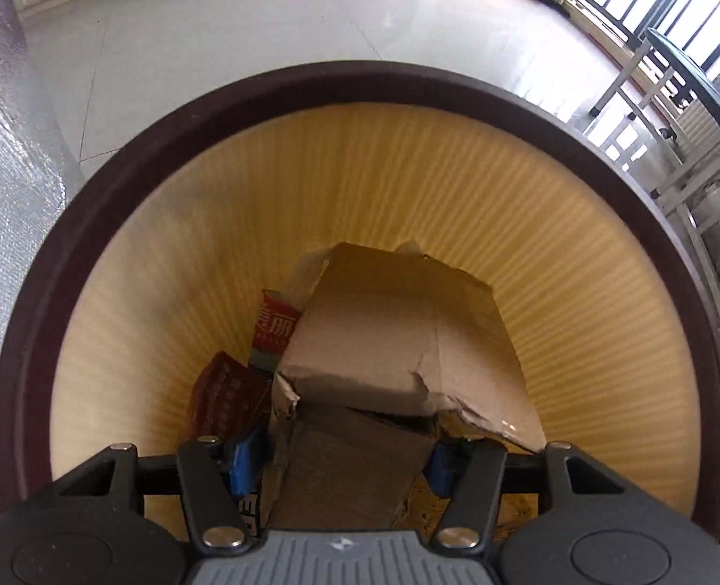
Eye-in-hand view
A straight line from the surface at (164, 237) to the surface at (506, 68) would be 1382 millimeters long.
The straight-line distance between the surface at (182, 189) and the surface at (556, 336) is 184 millimeters.
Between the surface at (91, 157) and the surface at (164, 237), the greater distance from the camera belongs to the surface at (91, 157).
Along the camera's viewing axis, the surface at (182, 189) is 113 millimeters out.
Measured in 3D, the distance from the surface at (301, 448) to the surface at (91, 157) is 865 millimeters.
